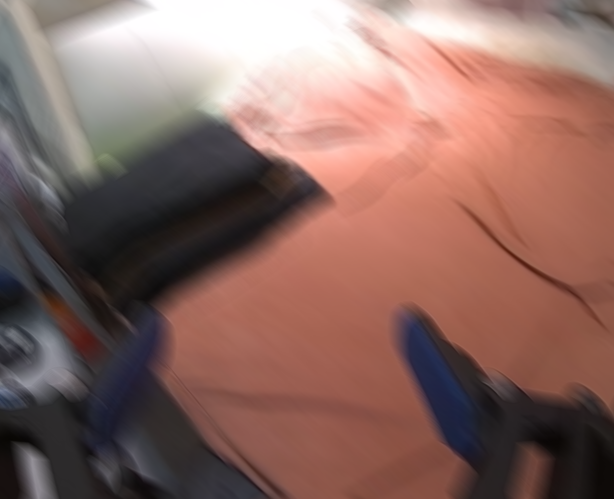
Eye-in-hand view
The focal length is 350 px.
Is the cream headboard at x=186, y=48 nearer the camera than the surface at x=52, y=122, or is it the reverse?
the surface at x=52, y=122
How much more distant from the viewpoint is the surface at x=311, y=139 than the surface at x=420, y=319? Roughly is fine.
about 45 centimeters
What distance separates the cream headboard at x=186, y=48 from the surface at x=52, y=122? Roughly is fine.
about 45 centimeters
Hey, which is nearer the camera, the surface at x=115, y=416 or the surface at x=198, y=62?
the surface at x=115, y=416
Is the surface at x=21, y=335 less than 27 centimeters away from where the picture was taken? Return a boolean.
false
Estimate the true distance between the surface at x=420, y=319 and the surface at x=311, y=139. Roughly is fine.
about 49 centimeters
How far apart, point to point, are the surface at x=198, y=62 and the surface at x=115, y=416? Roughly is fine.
about 106 centimeters
